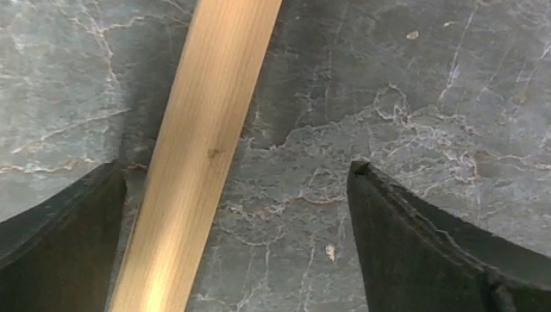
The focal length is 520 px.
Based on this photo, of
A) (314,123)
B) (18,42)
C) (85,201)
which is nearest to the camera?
(85,201)

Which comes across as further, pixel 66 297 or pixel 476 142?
pixel 476 142

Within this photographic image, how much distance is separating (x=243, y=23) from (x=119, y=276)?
87 millimetres

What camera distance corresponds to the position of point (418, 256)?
9.9cm

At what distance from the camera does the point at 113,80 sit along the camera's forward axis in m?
0.147

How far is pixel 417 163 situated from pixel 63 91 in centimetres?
11.4

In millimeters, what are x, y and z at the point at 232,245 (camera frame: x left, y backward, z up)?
(14, -168, -29)

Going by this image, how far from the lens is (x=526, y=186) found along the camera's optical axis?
0.184 metres

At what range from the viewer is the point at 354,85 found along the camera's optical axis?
0.162 m

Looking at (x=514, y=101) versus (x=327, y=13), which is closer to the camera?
(x=327, y=13)

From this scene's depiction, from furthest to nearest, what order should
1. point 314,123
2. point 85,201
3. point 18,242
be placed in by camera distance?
point 314,123, point 85,201, point 18,242

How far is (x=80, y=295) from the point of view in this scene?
111mm

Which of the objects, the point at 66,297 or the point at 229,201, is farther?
the point at 229,201

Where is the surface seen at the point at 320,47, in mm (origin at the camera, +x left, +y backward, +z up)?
(-14, -157, 33)

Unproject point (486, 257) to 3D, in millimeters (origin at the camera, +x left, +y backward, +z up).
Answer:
(-32, -83, -16)

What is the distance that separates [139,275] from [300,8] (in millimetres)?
96

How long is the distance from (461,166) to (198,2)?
0.102 m

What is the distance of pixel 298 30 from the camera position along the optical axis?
15.4 cm

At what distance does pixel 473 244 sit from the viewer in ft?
0.297

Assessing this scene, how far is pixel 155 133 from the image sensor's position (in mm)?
153

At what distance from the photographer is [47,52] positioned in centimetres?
14.1

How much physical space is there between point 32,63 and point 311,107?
0.084m
